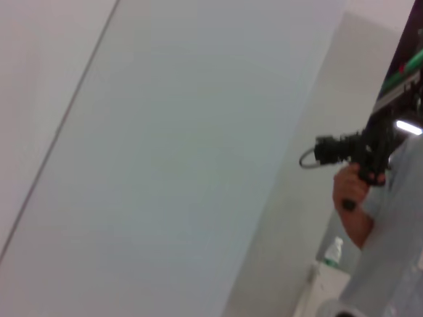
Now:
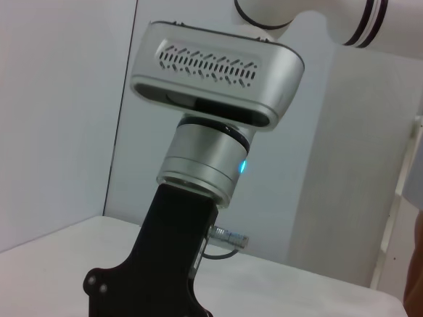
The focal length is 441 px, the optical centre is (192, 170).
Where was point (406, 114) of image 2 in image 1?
[305, 256]
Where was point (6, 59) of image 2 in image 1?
out of view
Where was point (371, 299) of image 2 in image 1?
out of view
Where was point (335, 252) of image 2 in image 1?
out of view
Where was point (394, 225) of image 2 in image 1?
out of view
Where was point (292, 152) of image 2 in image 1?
[205, 300]
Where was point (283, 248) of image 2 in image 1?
out of view
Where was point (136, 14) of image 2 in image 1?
[68, 114]
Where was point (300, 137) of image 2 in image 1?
[216, 285]
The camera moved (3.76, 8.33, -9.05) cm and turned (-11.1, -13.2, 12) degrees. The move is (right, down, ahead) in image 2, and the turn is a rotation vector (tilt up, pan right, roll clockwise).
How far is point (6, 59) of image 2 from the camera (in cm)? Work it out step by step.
Match in image 1: out of view, so can't triangulate
Estimated depth: about 54.8 cm
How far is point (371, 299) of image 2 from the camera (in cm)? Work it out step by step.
Match in image 1: out of view, so can't triangulate
Estimated depth: about 74.6 cm
